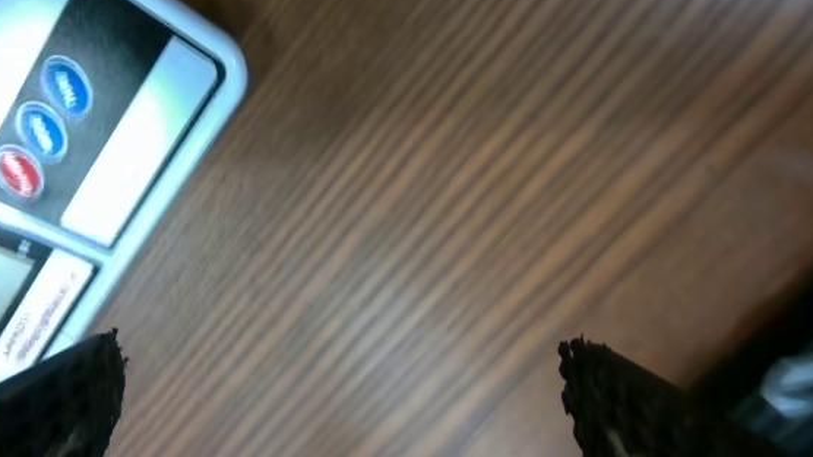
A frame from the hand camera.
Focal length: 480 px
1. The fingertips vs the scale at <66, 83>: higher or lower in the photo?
In the photo, the fingertips appear lower than the scale at <66, 83>.
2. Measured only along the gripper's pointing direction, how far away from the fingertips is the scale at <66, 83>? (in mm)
Approx. 51 millimeters.
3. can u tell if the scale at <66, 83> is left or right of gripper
Should be left.
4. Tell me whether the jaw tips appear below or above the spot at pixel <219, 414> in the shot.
In the shot, the jaw tips are above the spot at pixel <219, 414>.
